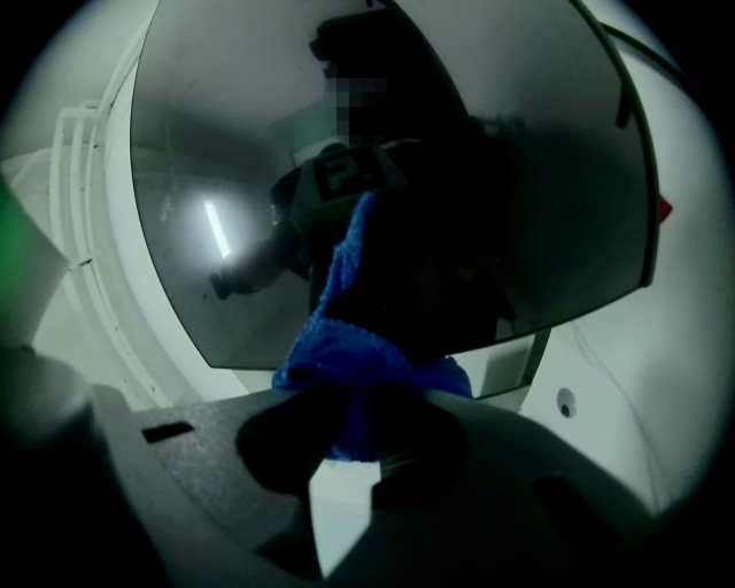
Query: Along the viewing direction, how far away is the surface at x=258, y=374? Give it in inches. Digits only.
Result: 27.0
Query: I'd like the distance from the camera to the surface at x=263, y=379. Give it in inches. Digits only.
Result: 27.5
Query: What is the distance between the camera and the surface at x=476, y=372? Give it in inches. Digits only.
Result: 20.9
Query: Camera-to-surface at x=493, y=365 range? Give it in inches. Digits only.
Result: 19.3
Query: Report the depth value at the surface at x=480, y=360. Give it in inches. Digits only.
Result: 20.2
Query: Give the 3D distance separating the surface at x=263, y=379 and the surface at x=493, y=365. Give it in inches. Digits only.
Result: 37.4
